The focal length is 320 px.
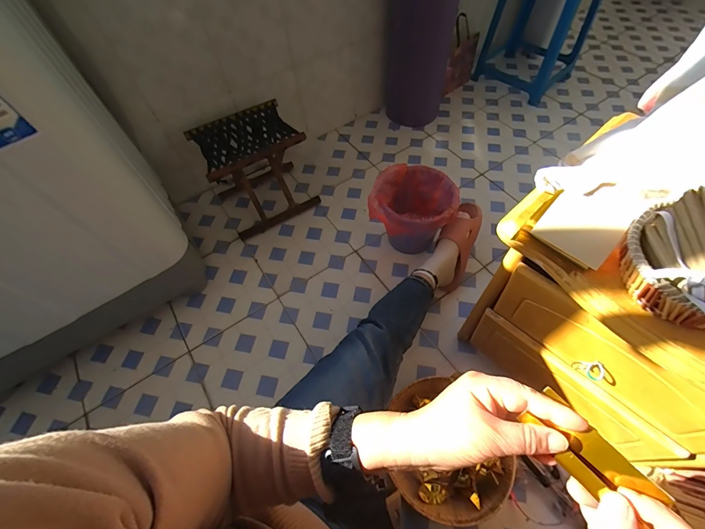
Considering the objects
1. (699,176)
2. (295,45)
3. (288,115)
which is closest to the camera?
(699,176)

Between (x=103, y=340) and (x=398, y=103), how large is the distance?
147.7cm

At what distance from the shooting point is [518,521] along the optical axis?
0.705m

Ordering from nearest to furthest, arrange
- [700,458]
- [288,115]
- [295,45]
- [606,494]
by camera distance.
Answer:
1. [606,494]
2. [700,458]
3. [295,45]
4. [288,115]

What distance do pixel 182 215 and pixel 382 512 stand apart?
1.288 metres

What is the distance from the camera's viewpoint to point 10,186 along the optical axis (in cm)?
59.7

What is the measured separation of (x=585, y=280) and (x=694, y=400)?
0.754 ft

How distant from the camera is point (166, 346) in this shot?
995mm

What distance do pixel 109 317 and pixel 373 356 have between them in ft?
2.605

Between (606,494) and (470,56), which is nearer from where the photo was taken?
(606,494)

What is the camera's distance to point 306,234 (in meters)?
1.179

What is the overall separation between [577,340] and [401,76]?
4.287ft

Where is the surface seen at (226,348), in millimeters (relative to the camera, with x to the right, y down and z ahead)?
(-382, 255, 966)

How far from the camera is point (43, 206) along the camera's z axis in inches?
25.95

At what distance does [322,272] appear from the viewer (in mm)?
1092

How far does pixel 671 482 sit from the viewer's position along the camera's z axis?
0.599 m

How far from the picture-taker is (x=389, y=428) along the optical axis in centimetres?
28.4

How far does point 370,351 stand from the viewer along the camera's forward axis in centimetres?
62.4

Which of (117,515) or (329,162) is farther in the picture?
(329,162)

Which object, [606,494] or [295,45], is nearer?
[606,494]

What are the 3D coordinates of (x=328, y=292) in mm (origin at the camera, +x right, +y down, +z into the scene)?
(-78, 92, 1032)

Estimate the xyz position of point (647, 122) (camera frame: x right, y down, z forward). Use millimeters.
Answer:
(414, -199, 446)

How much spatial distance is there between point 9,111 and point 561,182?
2.993ft
